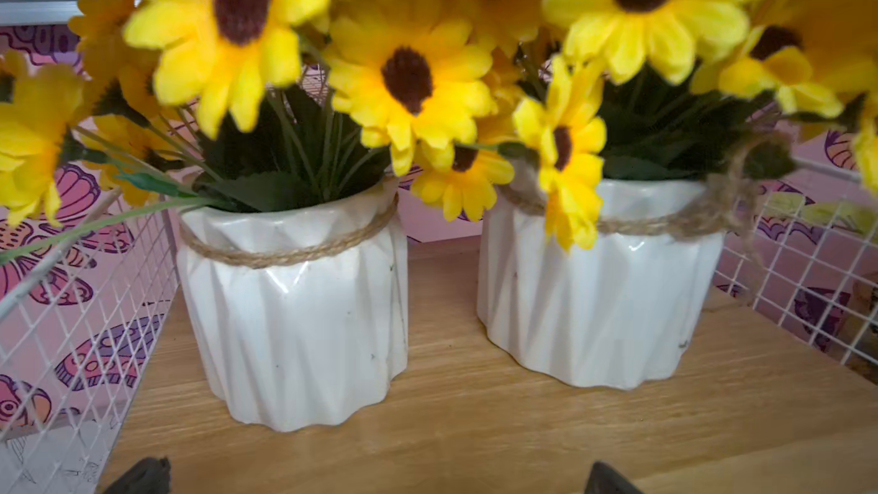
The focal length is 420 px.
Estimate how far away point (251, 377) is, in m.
0.147
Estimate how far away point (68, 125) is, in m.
0.113
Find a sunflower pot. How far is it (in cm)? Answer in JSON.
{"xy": [302, 328], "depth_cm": 13.9}
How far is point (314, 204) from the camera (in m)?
0.141
